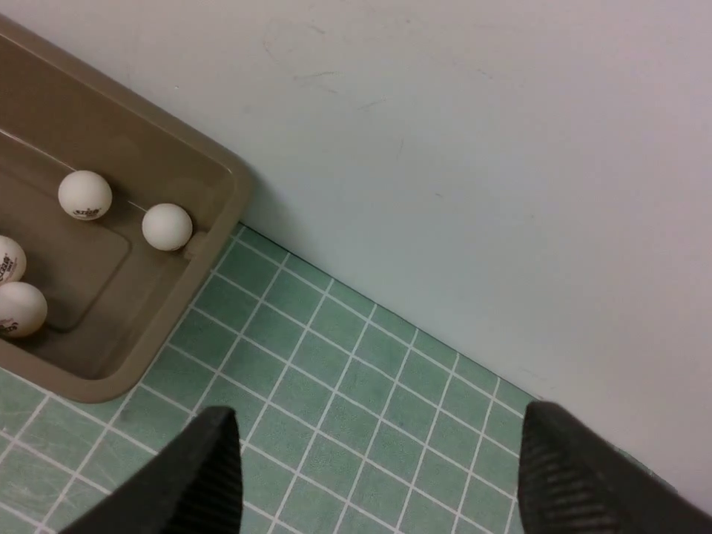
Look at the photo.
[INFO] the surface at (608, 350) distance from lens: 560 millimetres
[INFO] distance from camera to the surface at (495, 249): 521 millimetres
[INFO] measured depth of the surface at (31, 142): 571 millimetres
[INFO] the surface at (44, 452) range from camera: 475 millimetres
